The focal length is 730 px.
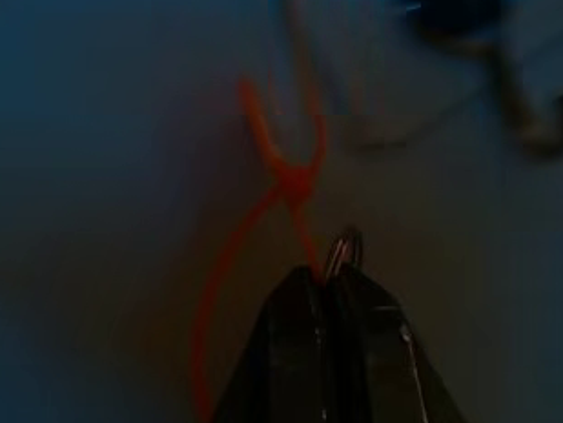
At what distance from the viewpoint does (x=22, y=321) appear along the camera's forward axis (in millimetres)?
119

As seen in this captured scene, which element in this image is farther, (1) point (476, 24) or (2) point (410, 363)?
(1) point (476, 24)

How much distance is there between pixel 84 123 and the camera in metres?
0.118

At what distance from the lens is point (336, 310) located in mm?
93

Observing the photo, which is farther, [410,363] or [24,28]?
[24,28]

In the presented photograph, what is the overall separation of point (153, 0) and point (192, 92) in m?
0.016

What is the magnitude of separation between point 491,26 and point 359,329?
0.210ft

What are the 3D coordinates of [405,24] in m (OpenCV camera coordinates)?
(0.021, -0.031, 0.121)

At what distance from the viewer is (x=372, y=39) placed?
0.121 metres

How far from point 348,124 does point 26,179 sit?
5.4cm

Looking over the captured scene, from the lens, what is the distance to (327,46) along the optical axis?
0.120m

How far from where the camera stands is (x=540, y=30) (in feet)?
0.407

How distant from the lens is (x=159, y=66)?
0.386 feet

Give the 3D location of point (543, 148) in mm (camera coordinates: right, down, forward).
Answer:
(46, -11, 127)

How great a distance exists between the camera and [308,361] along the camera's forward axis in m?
0.083

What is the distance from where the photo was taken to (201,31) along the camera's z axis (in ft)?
0.387

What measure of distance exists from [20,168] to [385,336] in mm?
67

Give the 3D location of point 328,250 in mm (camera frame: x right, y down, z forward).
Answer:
(8, 7, 124)

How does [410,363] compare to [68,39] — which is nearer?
[410,363]

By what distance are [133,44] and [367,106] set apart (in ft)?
0.130

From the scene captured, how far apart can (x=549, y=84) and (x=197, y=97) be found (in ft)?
0.198
